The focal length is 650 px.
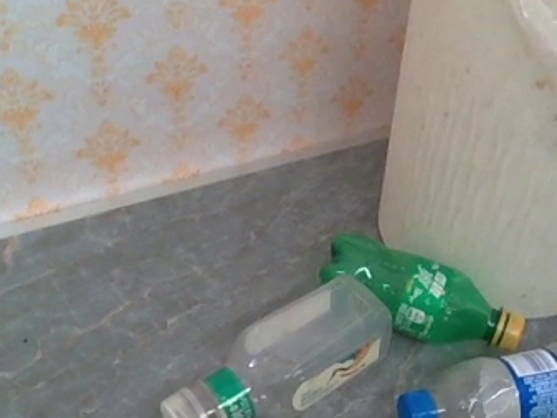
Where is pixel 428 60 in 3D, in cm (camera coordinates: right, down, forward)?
(10.9, -10.7, 47.2)

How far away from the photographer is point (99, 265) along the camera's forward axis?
1.814 feet

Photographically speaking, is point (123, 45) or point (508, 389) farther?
point (123, 45)

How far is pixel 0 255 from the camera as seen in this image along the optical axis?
0.553 meters

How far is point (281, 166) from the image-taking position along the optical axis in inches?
27.35

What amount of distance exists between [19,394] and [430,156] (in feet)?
1.119

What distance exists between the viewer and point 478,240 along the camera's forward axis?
1.627 feet

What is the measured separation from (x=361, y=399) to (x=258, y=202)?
0.796 feet

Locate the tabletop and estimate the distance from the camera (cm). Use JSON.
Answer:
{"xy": [58, 339], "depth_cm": 48.5}

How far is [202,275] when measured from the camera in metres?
0.551

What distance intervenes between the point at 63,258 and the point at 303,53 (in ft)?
1.039

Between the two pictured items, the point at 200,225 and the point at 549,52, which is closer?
the point at 549,52

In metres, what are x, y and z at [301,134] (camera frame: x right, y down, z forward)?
(0.027, -0.084, 0.747)

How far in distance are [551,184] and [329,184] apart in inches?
10.64

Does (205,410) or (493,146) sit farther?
(493,146)

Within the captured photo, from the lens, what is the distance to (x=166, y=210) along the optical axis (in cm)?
61.8

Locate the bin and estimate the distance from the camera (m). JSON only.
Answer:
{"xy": [504, 174], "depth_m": 0.452}

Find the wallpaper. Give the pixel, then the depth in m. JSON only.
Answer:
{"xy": [58, 25], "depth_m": 0.544}

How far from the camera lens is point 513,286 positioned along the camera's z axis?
51.1cm

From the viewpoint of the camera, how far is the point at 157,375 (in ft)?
1.526
